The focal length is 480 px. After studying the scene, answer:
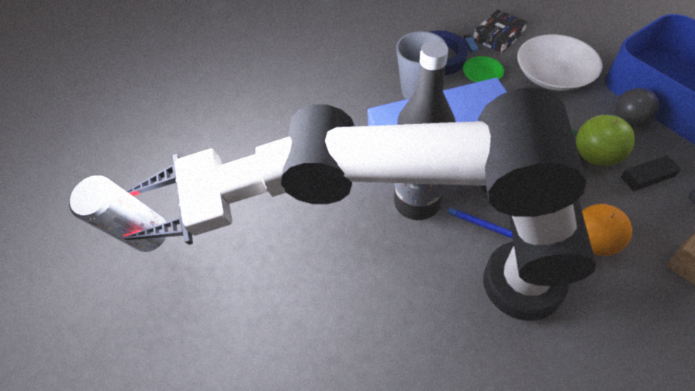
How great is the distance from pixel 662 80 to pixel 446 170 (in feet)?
1.88

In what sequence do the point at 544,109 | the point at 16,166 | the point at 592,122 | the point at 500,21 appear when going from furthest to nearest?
the point at 500,21, the point at 16,166, the point at 592,122, the point at 544,109

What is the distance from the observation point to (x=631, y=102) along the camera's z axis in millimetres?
811

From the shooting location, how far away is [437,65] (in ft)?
1.78

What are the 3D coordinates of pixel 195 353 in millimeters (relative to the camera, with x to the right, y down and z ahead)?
(-208, 217, 663)

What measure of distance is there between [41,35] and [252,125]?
0.61 m

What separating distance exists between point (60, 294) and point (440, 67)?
0.64 metres

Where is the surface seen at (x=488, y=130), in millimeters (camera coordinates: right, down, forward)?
(133, -61, 456)

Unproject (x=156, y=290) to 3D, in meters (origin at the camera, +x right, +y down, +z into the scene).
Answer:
(-0.285, 0.142, 0.720)

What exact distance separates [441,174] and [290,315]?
0.33 metres

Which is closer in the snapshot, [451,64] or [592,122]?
[592,122]

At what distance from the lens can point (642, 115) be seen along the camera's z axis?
2.649 feet

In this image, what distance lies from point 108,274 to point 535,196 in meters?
0.63

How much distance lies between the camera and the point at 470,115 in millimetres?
817

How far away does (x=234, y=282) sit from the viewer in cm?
72.2

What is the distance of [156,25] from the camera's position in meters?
1.10

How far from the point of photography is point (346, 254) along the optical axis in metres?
0.74

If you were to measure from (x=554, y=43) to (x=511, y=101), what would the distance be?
0.61 metres

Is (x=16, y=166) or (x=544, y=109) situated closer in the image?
(x=544, y=109)

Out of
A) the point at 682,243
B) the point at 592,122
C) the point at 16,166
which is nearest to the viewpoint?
the point at 682,243

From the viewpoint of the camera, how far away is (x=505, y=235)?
2.417 ft

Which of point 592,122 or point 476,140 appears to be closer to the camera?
point 476,140

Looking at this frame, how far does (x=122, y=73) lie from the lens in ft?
3.32
